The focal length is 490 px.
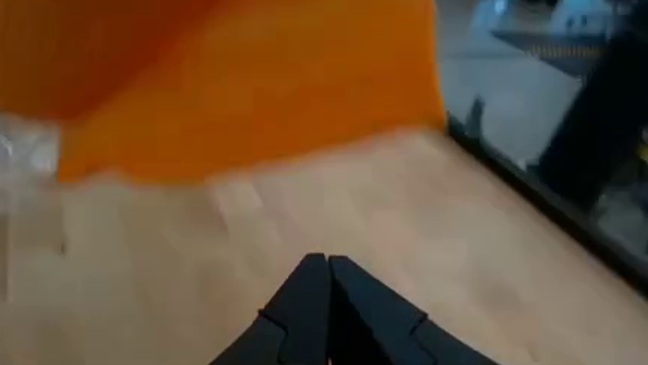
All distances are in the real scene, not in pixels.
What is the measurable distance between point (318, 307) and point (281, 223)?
0.36 metres

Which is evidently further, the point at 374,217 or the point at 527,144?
the point at 527,144

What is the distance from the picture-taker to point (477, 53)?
12.170 feet

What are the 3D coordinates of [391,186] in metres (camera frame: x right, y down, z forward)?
(0.072, 0.004, 0.533)

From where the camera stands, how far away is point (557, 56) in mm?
4030

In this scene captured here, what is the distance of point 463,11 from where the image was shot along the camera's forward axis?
4.68 m

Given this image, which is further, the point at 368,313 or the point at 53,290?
the point at 53,290

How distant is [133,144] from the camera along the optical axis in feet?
0.32

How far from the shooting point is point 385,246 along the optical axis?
44.6 centimetres

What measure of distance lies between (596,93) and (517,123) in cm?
192.9

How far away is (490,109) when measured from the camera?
2.88m

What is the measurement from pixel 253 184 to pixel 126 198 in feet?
0.40

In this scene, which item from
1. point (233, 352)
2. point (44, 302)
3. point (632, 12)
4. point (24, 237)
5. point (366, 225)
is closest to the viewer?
point (233, 352)

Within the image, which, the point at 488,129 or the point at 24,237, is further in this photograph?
the point at 488,129

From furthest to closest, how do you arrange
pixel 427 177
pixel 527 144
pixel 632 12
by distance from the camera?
pixel 527 144 → pixel 632 12 → pixel 427 177

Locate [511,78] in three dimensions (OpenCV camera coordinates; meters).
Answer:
(1.248, -0.695, 3.381)

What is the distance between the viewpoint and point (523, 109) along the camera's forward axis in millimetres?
2975

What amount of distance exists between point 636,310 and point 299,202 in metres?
0.31

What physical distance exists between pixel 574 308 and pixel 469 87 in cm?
284.8

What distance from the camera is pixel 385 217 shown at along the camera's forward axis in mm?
484

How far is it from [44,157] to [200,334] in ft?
0.83

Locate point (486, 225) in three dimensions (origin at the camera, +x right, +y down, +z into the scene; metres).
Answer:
(0.163, 0.044, 0.508)

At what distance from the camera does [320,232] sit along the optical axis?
0.44 m
